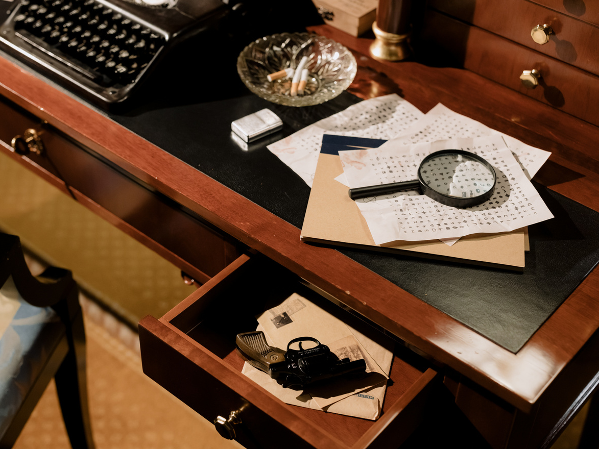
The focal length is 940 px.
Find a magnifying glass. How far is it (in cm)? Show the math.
Position in the image: (445, 179)
Edge pixels: (349, 191), (495, 174)
Apparent size = √((495 - 349)² + (191 - 174)²) = 147 px
Real size ≈ 16.9 cm
Depth = focal length × real size / apparent size = 940 × 16.9 / 147 = 108.1 cm
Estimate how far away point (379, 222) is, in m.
1.050
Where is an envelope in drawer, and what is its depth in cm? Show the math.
Position in the image: (339, 344)
Edge pixels: (263, 313), (381, 401)
Apparent size = √((381 - 263)² + (401 - 313)²) = 147 px
Real size ≈ 17.0 cm
Depth = focal length × real size / apparent size = 940 × 17.0 / 147 = 108.7 cm
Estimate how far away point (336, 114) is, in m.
1.212
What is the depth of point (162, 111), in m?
1.216
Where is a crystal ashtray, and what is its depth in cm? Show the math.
Position in the image: (290, 55)
Edge pixels: (237, 66), (355, 70)
Apparent size = √((355 - 237)² + (70 - 66)²) = 118 px
Real size ≈ 16.1 cm
Depth = focal length × real size / apparent size = 940 × 16.1 / 118 = 128.3 cm
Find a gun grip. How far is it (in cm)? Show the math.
Position in the image: (259, 350)
Edge pixels: (237, 336), (279, 363)
Apparent size = √((279 - 237)² + (363 - 336)²) = 50 px
Real size ≈ 5.6 cm
Depth = focal length × real size / apparent size = 940 × 5.6 / 50 = 105.3 cm
